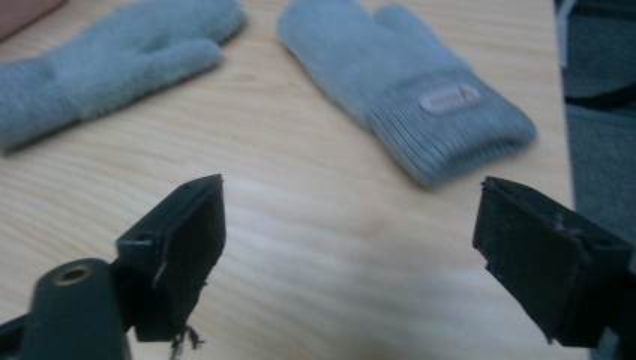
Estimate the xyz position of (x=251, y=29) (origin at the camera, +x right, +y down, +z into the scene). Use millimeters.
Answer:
(-64, -146, 315)

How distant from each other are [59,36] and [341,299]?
378 mm

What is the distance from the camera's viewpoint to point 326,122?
0.753 feet

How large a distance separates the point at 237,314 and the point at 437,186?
0.129 meters

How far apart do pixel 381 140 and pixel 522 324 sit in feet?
0.377

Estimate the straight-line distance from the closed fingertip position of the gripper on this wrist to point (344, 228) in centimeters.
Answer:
6.9

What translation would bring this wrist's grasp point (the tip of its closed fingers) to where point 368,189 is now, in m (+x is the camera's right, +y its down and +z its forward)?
(0.021, -0.001, 0.080)

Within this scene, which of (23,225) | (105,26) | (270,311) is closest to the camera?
(270,311)

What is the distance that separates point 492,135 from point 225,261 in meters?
0.157

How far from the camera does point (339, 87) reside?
0.221 m

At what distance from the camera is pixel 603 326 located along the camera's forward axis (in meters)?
0.065

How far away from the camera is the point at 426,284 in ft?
0.514

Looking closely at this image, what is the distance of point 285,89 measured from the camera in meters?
0.255

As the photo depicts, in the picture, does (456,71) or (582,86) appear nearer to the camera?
(456,71)

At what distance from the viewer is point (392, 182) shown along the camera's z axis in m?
0.195

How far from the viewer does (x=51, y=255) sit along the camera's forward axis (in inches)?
6.96

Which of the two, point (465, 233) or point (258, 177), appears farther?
point (258, 177)

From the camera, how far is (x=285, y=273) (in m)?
0.164

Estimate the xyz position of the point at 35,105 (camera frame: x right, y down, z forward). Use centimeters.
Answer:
(-19.0, -5.0, 21.8)

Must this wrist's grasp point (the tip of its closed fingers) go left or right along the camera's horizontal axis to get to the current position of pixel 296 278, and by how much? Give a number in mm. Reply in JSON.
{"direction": "left", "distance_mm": 19}

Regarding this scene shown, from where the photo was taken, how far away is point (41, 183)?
0.209 m

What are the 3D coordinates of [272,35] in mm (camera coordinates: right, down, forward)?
(-42, -135, 305)

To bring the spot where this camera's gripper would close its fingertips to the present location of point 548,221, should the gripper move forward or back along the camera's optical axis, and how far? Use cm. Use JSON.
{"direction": "back", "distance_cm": 4.3}

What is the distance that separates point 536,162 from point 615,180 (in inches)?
41.06

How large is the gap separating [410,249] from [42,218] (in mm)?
213

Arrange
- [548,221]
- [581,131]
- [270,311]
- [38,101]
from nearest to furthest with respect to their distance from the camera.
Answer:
[548,221] → [270,311] → [38,101] → [581,131]

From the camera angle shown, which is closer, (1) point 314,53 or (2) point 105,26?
(1) point 314,53
